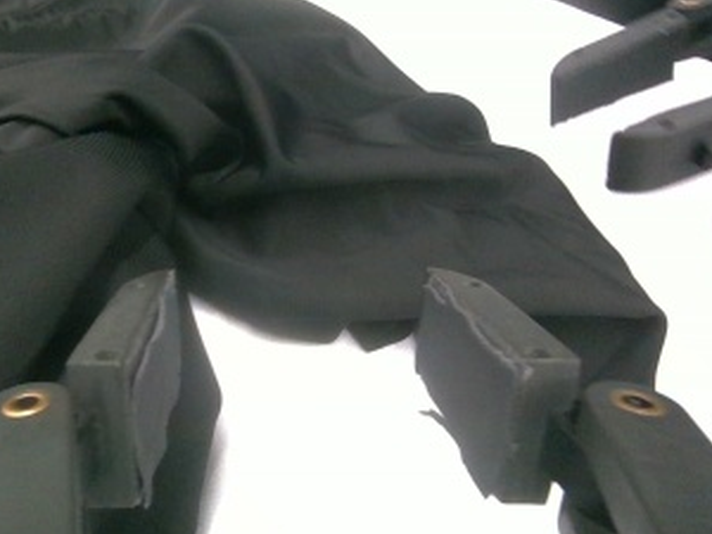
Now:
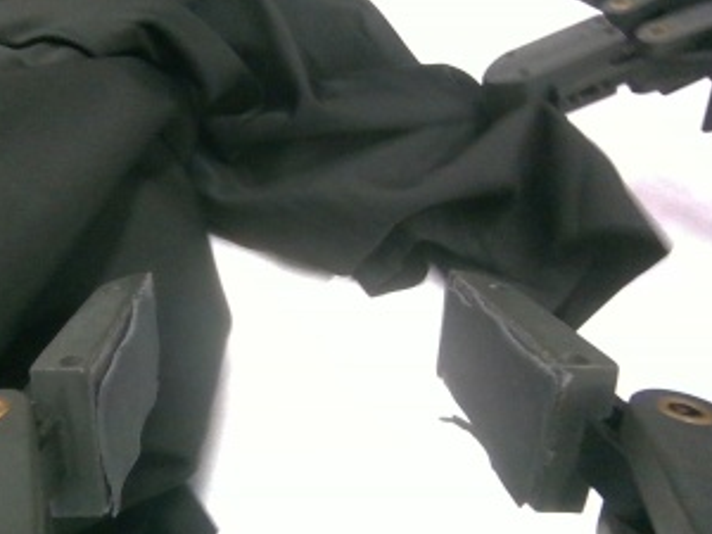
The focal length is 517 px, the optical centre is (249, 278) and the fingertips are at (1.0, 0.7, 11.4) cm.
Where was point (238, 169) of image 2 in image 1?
[221, 225]
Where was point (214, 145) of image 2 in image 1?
[196, 204]
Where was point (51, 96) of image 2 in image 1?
[21, 183]
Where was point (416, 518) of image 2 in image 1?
out of view
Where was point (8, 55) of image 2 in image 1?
out of view
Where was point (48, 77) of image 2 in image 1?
[18, 163]
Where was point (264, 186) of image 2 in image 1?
[248, 241]
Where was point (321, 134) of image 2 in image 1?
[297, 188]
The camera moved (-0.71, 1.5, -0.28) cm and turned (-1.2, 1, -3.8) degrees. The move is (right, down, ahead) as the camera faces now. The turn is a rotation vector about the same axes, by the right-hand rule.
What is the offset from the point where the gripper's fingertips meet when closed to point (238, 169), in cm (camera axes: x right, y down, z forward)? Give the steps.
Same point in image 1: (221, 225)
Lens distortion: small
With the camera's turn undone = (221, 225) rotated by (1.2, -1, 3.8) degrees = (216, 212)
Parallax in y = 212 - 169 = 43 px
Pixels from centre = 212 - 278 = -66 px
Depth = (focal length * move down - pixels from centre * move ahead) / parallax = (517 * 1.5 - (-66) * (-0.28)) / 43 = (775.5 - 18.48) / 43 = 757.02 / 43 = 17.6 cm
Right of the camera = (x - centre x) * depth / focal length = (238 - 249) * 17.6 / 517 = -0.4 cm
Down from the camera = (y - centre y) * depth / focal length = (169 - 278) * 17.6 / 517 = -3.7 cm
From the fingertips = (right, down, depth) - fingertips = (-0.4, -3.7, 17.6) - (1.0, 0.7, 11.4) = (-1.4, -4.4, 6.2) cm
Between the fingers? no
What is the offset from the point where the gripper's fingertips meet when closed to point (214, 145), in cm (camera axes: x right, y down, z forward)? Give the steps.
Same point in image 1: (196, 204)
Lens distortion: small
With the camera's turn undone = (196, 204) rotated by (1.2, -1, 3.8) degrees = (192, 189)
Parallax in y = 189 - 145 = 44 px
Pixels from centre = 189 - 278 = -89 px
Depth = (focal length * move down - pixels from centre * move ahead) / parallax = (517 * 1.5 - (-89) * (-0.28)) / 44 = (775.5 - 24.92) / 44 = 750.58 / 44 = 17.1 cm
Right of the camera = (x - centre x) * depth / focal length = (214 - 249) * 17.1 / 517 = -1.2 cm
Down from the camera = (y - centre y) * depth / focal length = (145 - 278) * 17.1 / 517 = -4.4 cm
From the fingertips = (right, down, depth) - fingertips = (-1.2, -4.4, 17.1) - (1.0, 0.7, 11.4) = (-2.2, -5.1, 5.7) cm
Between the fingers? no
